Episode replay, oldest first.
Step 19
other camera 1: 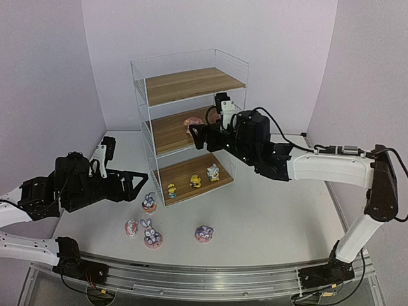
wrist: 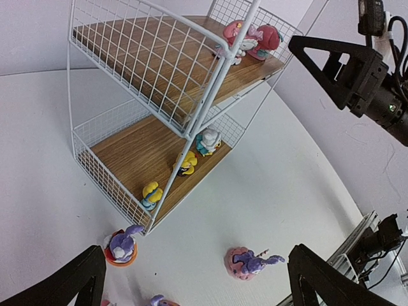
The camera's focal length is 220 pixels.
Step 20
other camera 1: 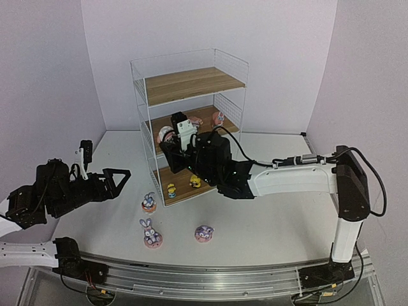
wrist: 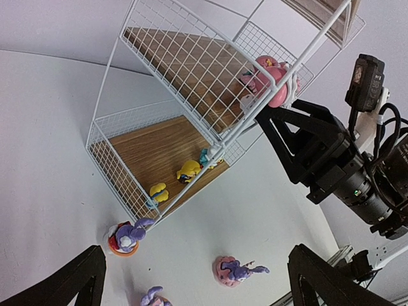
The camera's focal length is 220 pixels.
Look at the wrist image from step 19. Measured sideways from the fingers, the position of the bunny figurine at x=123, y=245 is 0.091m to the left.
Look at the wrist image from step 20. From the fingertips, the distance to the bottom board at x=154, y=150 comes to 0.386m.
